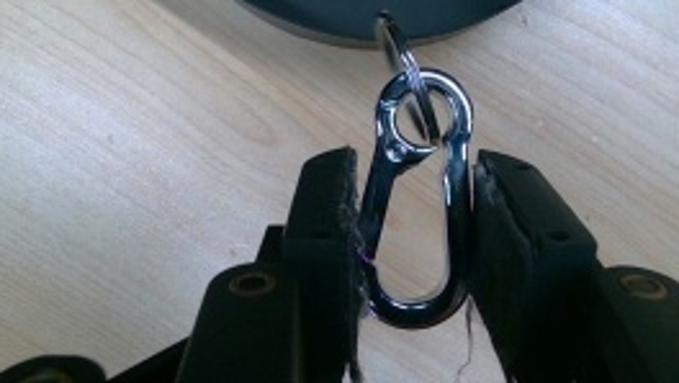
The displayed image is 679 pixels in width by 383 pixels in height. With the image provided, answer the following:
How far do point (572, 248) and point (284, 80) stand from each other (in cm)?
13.4

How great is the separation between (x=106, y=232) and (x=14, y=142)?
0.042 metres

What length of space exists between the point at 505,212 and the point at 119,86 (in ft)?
0.490

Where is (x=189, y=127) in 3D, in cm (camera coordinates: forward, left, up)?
(19.0, 5.0, 2.2)

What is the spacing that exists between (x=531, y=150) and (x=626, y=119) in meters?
0.035

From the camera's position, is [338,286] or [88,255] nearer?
[338,286]

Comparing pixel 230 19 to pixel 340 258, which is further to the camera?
pixel 230 19

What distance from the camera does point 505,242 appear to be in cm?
8.0

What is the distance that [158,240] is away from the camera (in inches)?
7.67

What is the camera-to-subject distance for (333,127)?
189 mm

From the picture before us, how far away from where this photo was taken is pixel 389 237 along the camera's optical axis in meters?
0.194

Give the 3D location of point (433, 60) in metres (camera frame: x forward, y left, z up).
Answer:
(0.185, -0.032, 0.044)

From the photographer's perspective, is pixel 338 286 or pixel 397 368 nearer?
pixel 338 286

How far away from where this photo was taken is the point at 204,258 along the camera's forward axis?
196 millimetres

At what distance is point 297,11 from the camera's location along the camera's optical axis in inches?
7.22

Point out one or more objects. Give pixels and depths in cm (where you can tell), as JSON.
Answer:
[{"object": "small key ring", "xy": [399, 62]}, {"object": "silver carabiner", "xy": [415, 217], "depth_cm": 19.3}]

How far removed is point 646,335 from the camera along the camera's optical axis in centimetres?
6.0

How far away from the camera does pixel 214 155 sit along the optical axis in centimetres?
19.1
